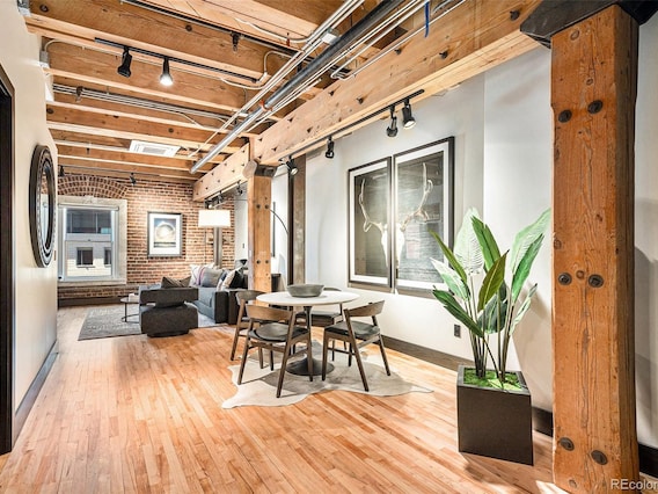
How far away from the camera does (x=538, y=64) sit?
241cm

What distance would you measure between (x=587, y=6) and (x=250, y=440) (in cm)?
281

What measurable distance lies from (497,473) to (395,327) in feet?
7.53

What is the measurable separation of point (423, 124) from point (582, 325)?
2689 mm

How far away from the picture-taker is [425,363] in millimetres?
3725

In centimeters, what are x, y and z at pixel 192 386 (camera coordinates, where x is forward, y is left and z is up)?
(307, 115, -118)

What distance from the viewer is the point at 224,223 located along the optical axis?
7.40 metres

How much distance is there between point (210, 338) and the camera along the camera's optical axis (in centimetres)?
479

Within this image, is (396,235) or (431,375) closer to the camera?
(431,375)

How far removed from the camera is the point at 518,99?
2.54 m

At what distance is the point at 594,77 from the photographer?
5.54 ft

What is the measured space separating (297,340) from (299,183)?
3356 mm

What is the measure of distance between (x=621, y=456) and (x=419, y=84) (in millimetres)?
2334

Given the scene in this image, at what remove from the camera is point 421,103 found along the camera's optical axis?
3.84 m

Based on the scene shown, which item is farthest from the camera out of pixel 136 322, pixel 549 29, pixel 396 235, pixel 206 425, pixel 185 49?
pixel 136 322

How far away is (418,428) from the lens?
2.38 metres

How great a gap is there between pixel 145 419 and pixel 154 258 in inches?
249

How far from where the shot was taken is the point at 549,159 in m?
2.34

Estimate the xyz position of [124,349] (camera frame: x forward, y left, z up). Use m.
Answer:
(4.22, 2.38, -1.19)

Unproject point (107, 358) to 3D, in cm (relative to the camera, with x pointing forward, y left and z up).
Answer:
(385, 236, -119)

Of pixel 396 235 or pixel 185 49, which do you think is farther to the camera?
pixel 396 235

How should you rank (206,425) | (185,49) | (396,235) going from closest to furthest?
(206,425) → (185,49) → (396,235)

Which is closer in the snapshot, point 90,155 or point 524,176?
point 524,176
